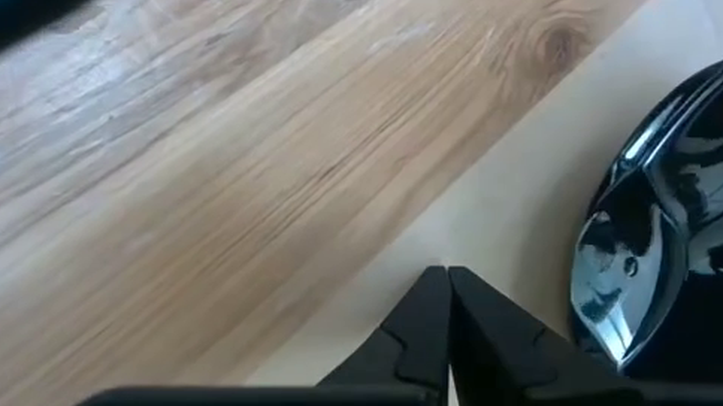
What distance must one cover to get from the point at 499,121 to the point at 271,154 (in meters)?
0.056

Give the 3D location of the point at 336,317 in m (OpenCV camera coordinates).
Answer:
(-0.005, 0.024, 0.102)

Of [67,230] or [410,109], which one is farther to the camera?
[410,109]

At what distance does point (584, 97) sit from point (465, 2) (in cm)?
4.3

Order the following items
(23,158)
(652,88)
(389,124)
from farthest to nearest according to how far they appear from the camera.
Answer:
(652,88)
(389,124)
(23,158)

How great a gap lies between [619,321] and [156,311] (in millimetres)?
108

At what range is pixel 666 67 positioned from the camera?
14.0 centimetres

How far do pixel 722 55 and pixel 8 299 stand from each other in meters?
0.199

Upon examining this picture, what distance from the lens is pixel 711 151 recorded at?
11.9 cm

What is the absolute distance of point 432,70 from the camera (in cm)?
11.0

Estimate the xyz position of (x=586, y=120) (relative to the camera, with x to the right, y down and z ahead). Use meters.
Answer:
(0.062, -0.023, 0.127)

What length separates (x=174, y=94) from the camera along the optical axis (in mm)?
90

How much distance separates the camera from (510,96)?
118mm

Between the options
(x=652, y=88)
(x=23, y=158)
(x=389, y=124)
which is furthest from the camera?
(x=652, y=88)

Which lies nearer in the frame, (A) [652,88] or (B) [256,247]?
(B) [256,247]

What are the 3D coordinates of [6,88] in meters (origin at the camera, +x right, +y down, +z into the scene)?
(-0.056, -0.018, 0.082)

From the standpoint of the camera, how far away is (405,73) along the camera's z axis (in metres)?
0.107

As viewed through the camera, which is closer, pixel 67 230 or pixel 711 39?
pixel 67 230

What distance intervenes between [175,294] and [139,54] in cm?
4.3

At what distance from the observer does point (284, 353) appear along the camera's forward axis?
0.098 meters

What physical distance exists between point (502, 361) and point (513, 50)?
0.272 ft

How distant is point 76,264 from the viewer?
8.5cm

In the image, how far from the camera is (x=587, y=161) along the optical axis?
128 millimetres
